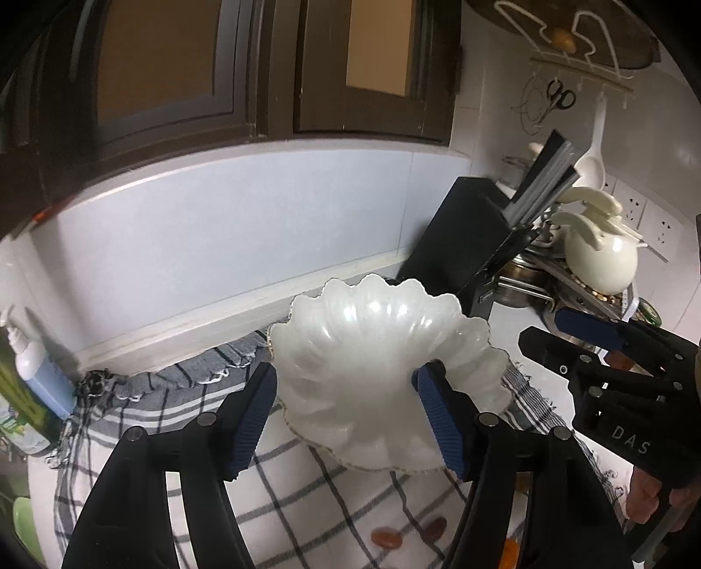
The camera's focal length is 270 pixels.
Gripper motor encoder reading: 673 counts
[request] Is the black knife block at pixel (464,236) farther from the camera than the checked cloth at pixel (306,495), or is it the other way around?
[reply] black knife block
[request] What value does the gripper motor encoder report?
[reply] The gripper motor encoder reports 673 counts.
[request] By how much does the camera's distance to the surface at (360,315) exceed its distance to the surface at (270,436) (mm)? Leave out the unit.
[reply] 127
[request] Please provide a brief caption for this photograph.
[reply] Robotic grippers at a kitchen counter
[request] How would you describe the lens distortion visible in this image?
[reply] The image shows wide-angle, fisheye-like distortion, with curved lines and darkened corners.
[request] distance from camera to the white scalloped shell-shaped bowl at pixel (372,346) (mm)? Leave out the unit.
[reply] 371
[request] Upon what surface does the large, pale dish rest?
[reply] It rests on a fringed cloth with a black-and-white check pattern, spread over a counter.
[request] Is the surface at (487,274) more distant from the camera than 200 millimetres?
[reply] Yes
